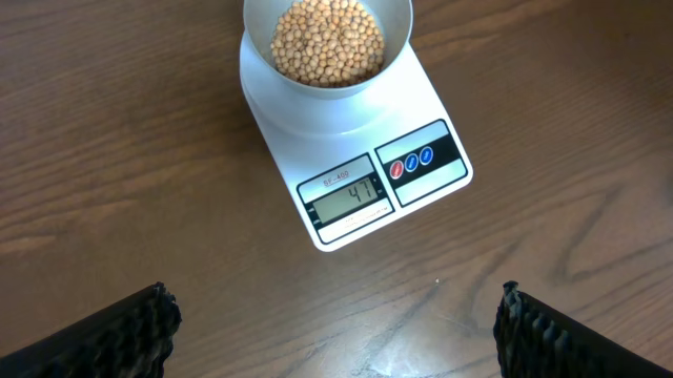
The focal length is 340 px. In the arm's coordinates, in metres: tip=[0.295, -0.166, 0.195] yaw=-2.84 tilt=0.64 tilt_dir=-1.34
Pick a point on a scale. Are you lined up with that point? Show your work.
Scale: pixel (368, 151)
Spot straight below the gripper: (325, 271)
Error right in the picture ≈ 0.034 m
Error up in the picture ≈ 0.100 m
Picture right, in the arm's axes = (cos(yaw), sin(yaw)) = (cos(-2.84), sin(-2.84)) = (-0.955, -0.297)
Picture up, in the arm's axes = (-sin(yaw), cos(yaw)) = (0.297, -0.955)
Move = error right · picture right + error up · picture up = 0.034 · (-0.955, -0.297) + 0.100 · (0.297, -0.955) = (-0.003, -0.106) m
Target = tip + move = (0.295, -0.166) + (-0.003, -0.106) = (0.292, -0.272) m
Length of the move = √((-0.003)² + (-0.106)²) = 0.106 m
Lined up (within 0.02 m)? 0.106 ≥ 0.02, so no
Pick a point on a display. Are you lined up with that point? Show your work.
Display: pixel (355, 194)
Spot straight below the gripper: (325, 271)
Error right in the picture ≈ 0.024 m
Error up in the picture ≈ 0.065 m
Picture right, in the arm's axes = (cos(yaw), sin(yaw)) = (cos(-2.84), sin(-2.84)) = (-0.955, -0.297)
Picture up, in the arm's axes = (-sin(yaw), cos(yaw)) = (0.297, -0.955)
Move = error right · picture right + error up · picture up = 0.024 · (-0.955, -0.297) + 0.065 · (0.297, -0.955) = (-0.004, -0.069) m
Target = tip + move = (0.295, -0.166) + (-0.004, -0.069) = (0.291, -0.235) m
Length of the move = √((-0.004)² + (-0.069)²) = 0.069 m
Lined up (within 0.02 m)? 0.069 ≥ 0.02, so no
